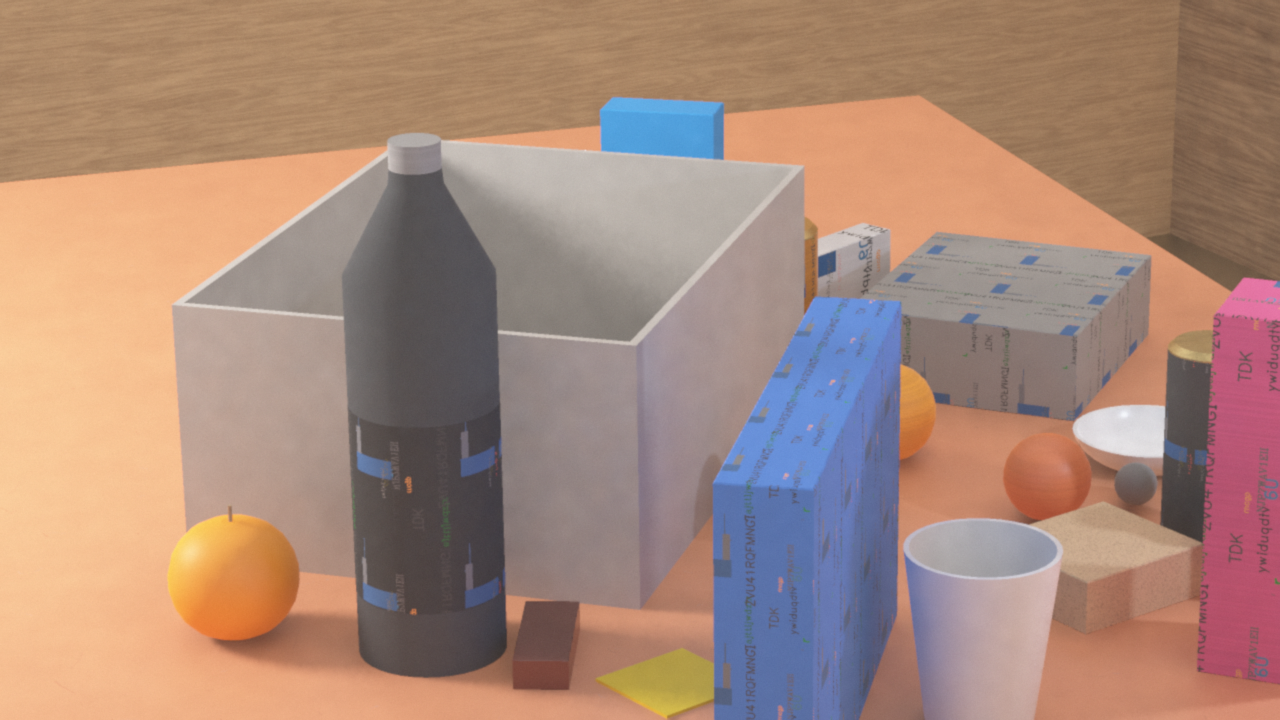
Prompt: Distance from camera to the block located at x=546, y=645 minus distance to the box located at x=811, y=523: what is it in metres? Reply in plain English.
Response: The depth of the block located at x=546, y=645 minus the depth of the box located at x=811, y=523 comes out to 0.26 meters.

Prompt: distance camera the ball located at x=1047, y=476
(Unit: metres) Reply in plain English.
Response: As far as I can tell, the ball located at x=1047, y=476 is 2.06 meters from the camera.

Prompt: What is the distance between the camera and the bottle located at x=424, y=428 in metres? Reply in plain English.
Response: The picture puts the bottle located at x=424, y=428 at a depth of 1.83 meters.

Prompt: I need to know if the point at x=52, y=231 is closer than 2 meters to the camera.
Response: Nope

